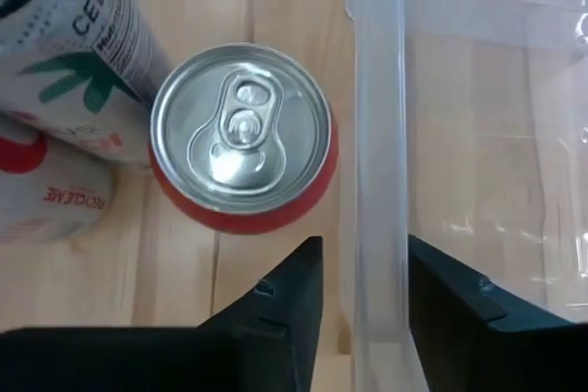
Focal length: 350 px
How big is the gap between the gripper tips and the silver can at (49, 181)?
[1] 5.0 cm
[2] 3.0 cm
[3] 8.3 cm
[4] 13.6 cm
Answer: 4
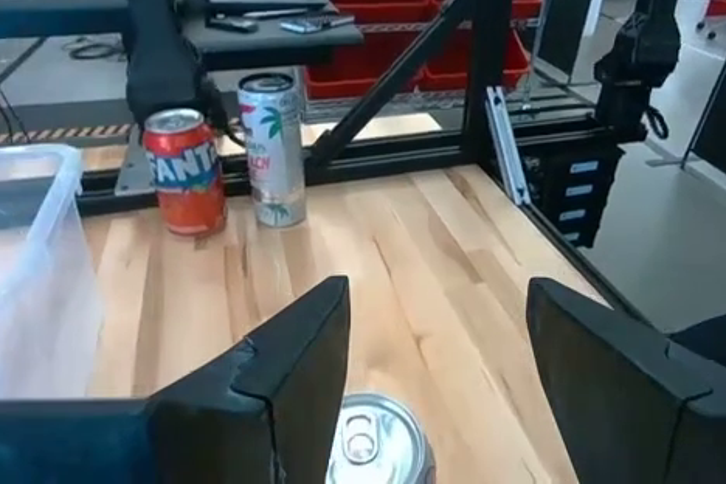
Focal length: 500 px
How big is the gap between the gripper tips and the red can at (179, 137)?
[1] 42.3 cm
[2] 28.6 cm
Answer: 1
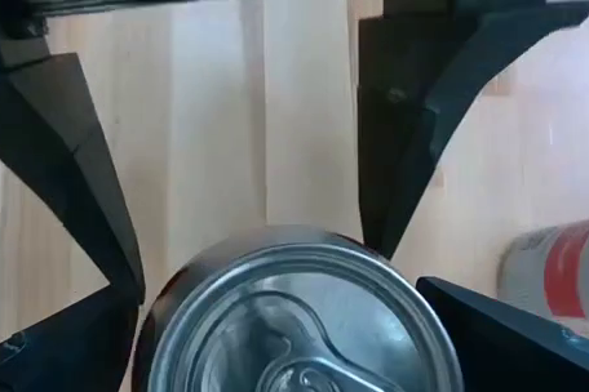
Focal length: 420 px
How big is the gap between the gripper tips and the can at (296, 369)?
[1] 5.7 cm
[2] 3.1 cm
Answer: 2
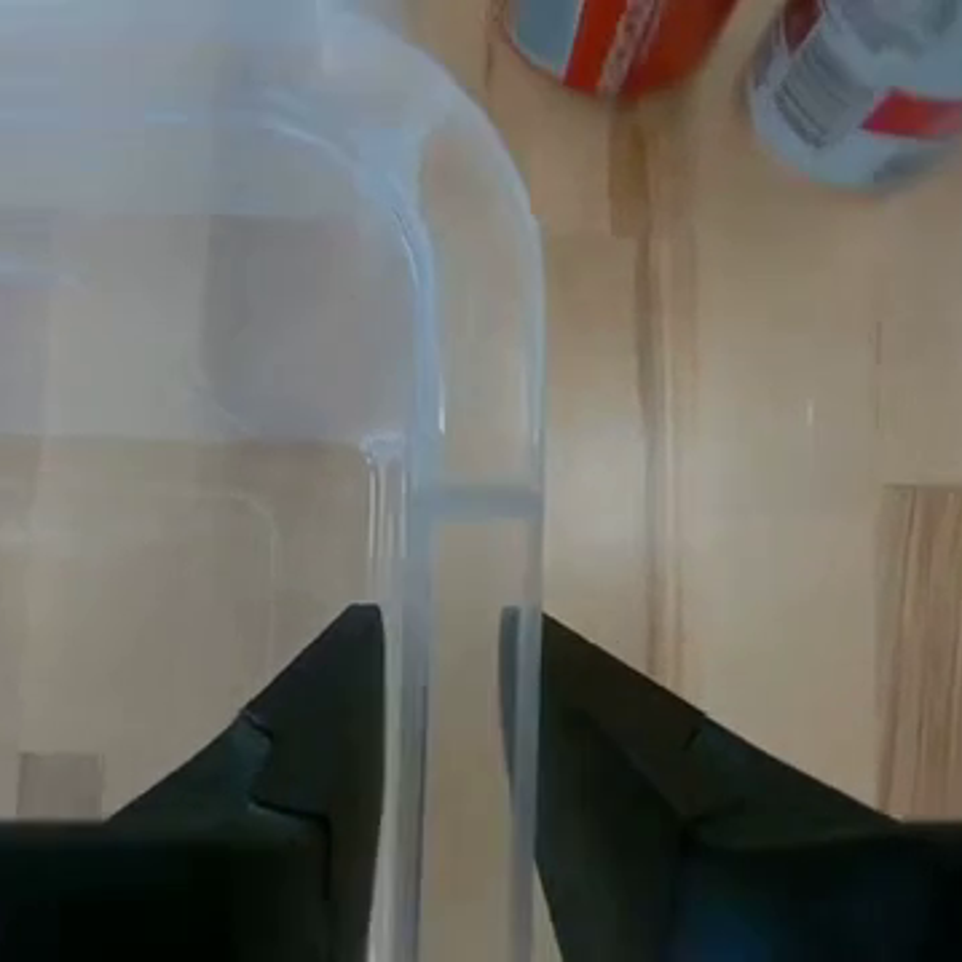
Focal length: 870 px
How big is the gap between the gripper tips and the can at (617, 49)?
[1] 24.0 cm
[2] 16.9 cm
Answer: 2
